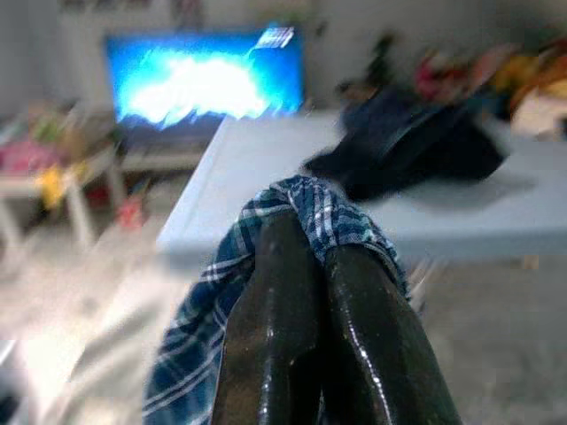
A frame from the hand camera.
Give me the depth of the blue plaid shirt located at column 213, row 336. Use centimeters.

12.6 cm.

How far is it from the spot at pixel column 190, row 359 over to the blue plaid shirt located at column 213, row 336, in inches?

0.5 in.

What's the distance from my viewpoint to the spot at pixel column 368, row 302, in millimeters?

61 mm.

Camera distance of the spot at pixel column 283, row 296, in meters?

0.063 m.

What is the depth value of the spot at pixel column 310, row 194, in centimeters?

9.3 cm.

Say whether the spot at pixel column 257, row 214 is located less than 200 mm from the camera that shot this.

Yes.

